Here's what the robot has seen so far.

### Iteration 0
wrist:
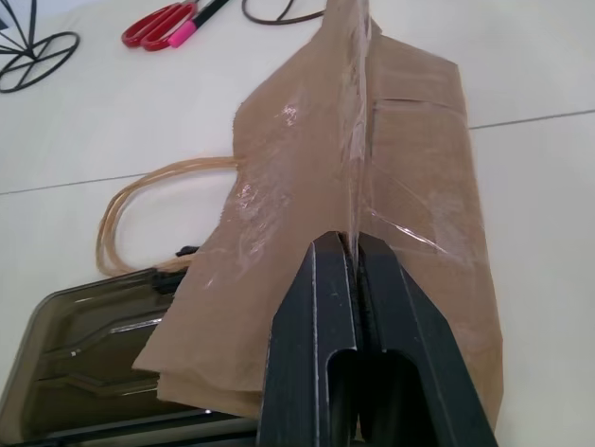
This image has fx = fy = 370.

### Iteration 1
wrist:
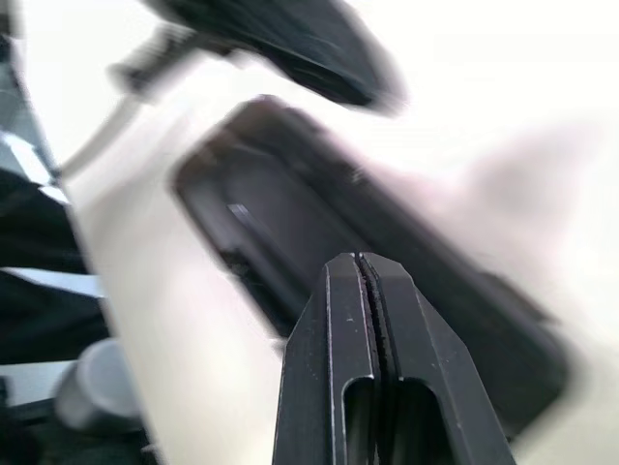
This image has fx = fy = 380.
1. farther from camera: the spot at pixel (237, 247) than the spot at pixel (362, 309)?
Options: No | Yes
Yes
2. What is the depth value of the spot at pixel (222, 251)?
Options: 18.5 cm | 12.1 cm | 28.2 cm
18.5 cm
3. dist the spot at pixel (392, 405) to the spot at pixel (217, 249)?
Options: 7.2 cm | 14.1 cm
14.1 cm
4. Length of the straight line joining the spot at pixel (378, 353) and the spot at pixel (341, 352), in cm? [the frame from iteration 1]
0.7 cm
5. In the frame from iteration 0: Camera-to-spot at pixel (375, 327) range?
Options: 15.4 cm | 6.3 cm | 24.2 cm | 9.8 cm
6.3 cm
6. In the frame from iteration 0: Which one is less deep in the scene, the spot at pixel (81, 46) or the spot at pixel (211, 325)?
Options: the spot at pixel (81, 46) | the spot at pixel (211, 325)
the spot at pixel (211, 325)
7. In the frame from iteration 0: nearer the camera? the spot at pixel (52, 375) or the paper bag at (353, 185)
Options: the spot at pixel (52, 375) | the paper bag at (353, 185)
the paper bag at (353, 185)
